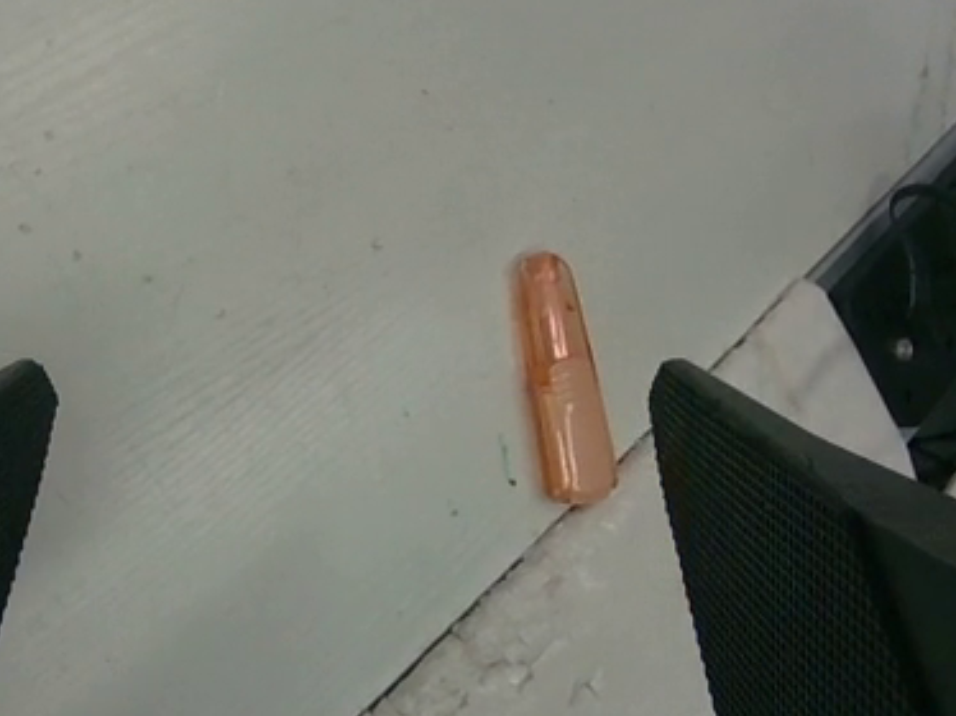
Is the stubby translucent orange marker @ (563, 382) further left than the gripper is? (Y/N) N.
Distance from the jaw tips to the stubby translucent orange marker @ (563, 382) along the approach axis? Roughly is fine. Around 4 in.
